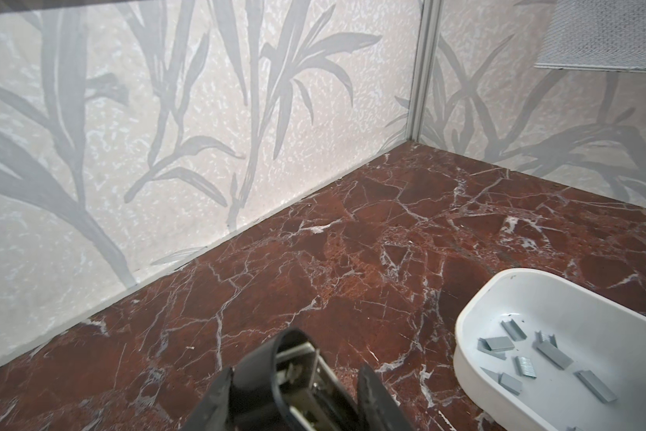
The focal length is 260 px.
- From the fingertips, how far forward (along the gripper axis) is the white tub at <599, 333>? Answer in a sentence.
- The white tub is 13.8cm ahead.
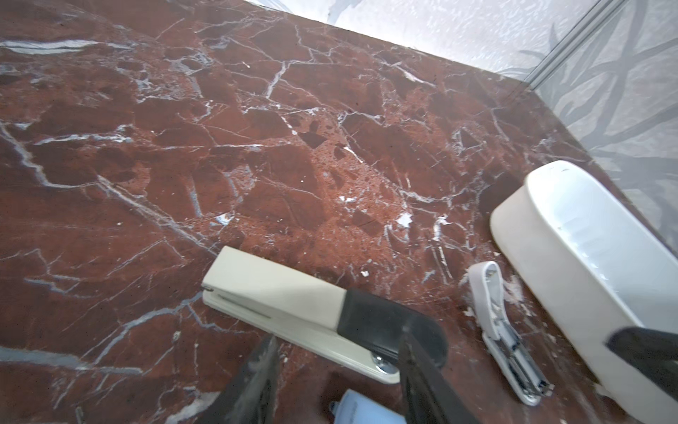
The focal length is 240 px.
- From the fingertips, how far forward (along the gripper axis) is the white tub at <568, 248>? Answer in a sentence.
- The white tub is 11.0cm ahead.
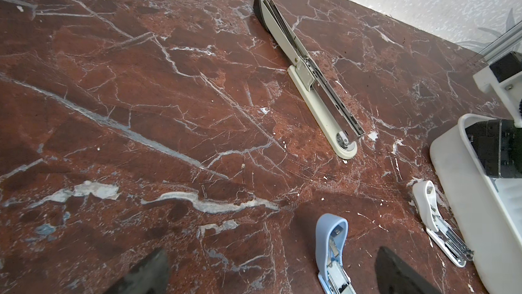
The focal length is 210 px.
- From the fingertips, how far forward (along the gripper axis) is the long stapler at <308, 79>? Answer in a sentence.
- The long stapler at <308, 79> is 24.0cm ahead.
